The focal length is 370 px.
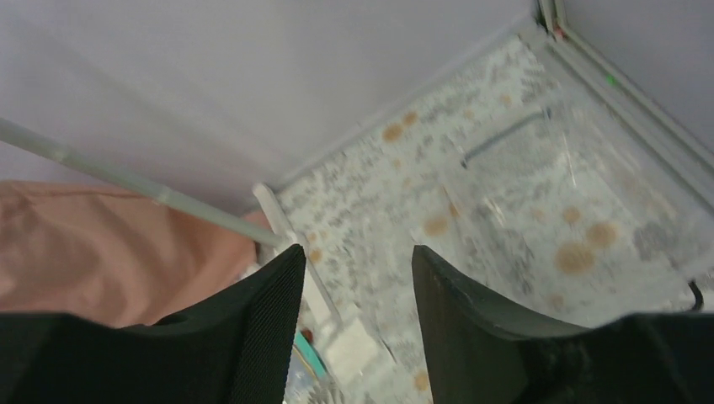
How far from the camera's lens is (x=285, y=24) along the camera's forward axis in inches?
20.37

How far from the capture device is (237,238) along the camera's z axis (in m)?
0.724

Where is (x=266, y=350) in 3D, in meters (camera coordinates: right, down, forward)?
(-0.023, 0.036, 0.090)

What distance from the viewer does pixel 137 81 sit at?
528mm

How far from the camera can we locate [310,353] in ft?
1.802

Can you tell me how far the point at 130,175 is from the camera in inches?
17.16

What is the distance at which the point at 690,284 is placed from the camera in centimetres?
35.4

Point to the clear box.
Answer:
(572,198)

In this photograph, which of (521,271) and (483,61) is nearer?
(521,271)

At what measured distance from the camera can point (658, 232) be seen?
0.384 meters

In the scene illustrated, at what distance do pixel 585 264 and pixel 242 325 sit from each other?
43.8cm

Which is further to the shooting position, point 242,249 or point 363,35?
point 242,249

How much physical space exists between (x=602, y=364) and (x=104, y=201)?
0.643m

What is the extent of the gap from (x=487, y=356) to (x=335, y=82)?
600 mm

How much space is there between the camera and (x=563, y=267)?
0.420 meters

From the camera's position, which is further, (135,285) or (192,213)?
(135,285)

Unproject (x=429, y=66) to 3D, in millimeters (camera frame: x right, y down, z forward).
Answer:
(121, -243, 633)

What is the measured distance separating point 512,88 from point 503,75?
1.33 inches
